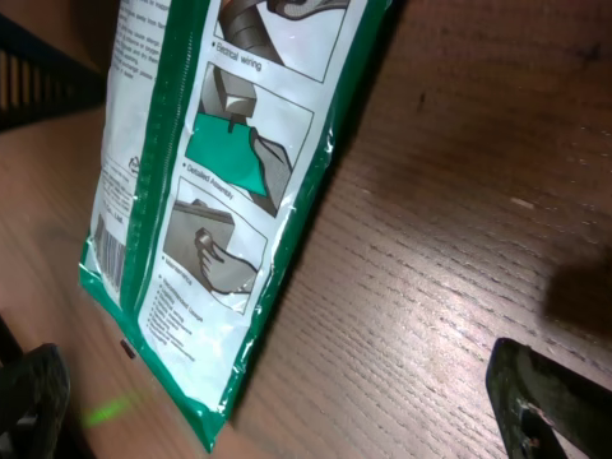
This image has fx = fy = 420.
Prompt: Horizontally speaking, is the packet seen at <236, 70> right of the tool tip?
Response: No

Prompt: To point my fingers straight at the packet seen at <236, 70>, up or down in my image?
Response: Up

